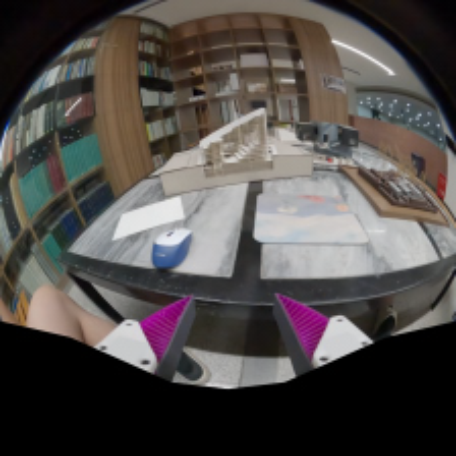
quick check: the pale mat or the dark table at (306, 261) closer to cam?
The dark table.
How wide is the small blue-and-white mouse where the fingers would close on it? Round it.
0.06 metres.
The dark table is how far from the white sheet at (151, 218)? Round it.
0.40 metres.
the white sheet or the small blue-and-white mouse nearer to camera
The small blue-and-white mouse.
